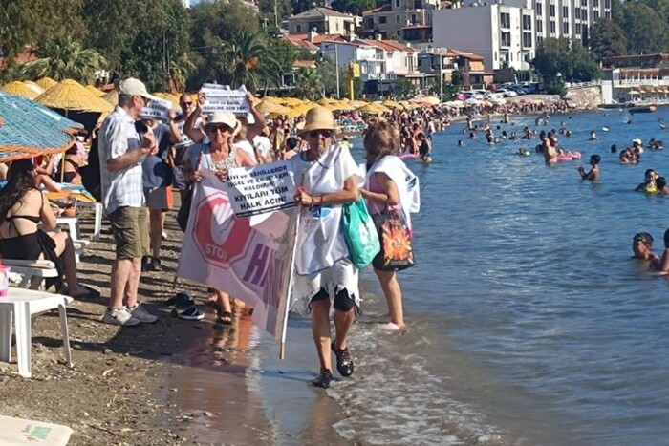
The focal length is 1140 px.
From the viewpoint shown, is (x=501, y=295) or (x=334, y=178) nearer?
(x=334, y=178)

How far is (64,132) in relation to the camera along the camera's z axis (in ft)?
39.3

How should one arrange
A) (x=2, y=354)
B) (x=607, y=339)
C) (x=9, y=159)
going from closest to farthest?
(x=2, y=354) < (x=9, y=159) < (x=607, y=339)

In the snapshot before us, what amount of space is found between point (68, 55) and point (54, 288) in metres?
37.5

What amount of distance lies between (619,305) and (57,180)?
31.8 feet

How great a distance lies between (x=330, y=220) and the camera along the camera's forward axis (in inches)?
288

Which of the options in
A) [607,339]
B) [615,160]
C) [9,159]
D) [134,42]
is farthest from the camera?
[134,42]

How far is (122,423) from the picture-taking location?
20.6ft

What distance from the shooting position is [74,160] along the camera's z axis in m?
18.4

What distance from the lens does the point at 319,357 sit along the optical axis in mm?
7891

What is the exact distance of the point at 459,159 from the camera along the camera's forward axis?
47.3 metres

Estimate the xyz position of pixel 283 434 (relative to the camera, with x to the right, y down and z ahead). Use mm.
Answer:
(-296, 1222, 6578)

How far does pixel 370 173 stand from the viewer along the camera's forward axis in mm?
9047

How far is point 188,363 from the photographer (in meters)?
8.14

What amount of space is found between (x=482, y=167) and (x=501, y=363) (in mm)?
32519

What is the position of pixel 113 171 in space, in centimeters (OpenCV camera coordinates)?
(-162, -38, 831)

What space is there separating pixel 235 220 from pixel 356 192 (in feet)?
4.76

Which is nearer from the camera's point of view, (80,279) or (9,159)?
(9,159)

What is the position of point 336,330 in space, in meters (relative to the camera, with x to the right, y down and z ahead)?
(0.02, 0.74, 7.82)

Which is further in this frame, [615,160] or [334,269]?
[615,160]

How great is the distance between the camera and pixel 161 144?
35.6ft

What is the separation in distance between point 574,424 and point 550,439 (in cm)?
42

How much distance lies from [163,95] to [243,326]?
23.4 metres
